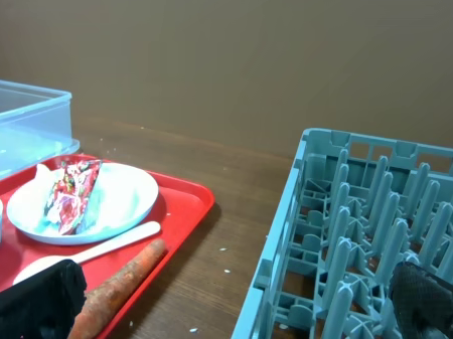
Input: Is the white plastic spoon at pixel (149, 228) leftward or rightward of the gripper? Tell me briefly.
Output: The white plastic spoon at pixel (149, 228)? left.
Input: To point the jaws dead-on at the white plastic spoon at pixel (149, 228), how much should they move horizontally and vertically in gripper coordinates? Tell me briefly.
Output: Move 4 inches left and 7 inches down.
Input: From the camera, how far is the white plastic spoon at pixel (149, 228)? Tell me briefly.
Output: It's 16 inches away.
